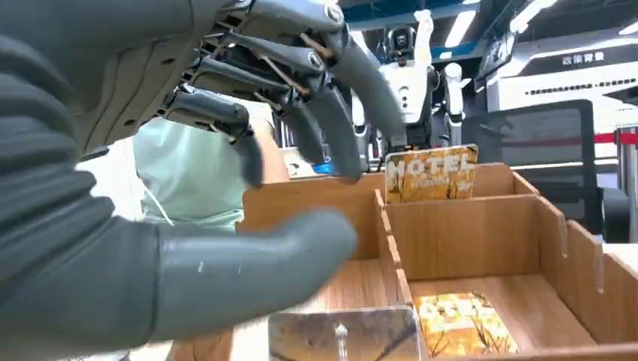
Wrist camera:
Operator: At what distance from the camera does pixel column 199, row 147 appear, in centimeters? Use a full sentence.
Robot: In this image, the depth of pixel column 199, row 147 is roughly 78.5 centimeters.
Operator: Tell me the distance from the viewpoint to pixel column 451, row 208. In centimeters, please. Use a full sentence.
Robot: Along the camera's viewing axis, pixel column 451, row 208 is 20.8 centimeters out.
Operator: what's the real distance pixel column 448, row 235 to pixel column 463, row 155
In centimeters, please. Use a full sentence.
Robot: The 3D distance between pixel column 448, row 235 and pixel column 463, row 155 comes to 5.6 centimeters.
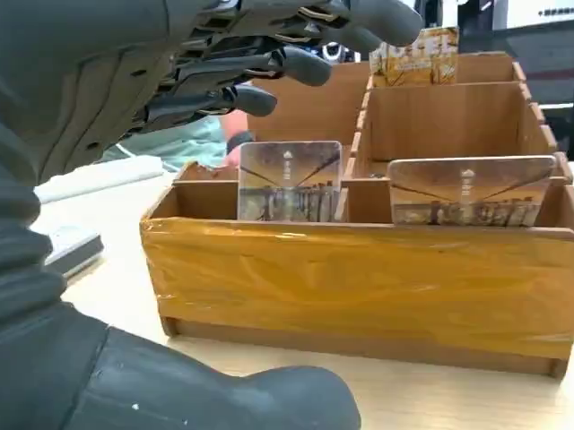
Operator: At what distance from the camera does pixel column 523, row 220 appear, in centimeters? Use a full sentence.
Robot: In this image, the depth of pixel column 523, row 220 is roughly 14.8 centimeters.
Operator: Tell me the distance from the viewpoint to pixel column 480, row 259. In centimeters, please. Use a full sentence.
Robot: Along the camera's viewing axis, pixel column 480, row 259 is 15.6 centimeters out.
Operator: what's the real distance pixel column 523, row 220 to pixel column 500, row 311
In centimeters, please. Use a full sentence.
Robot: The 3D distance between pixel column 523, row 220 and pixel column 500, row 311 comes to 4.3 centimeters.
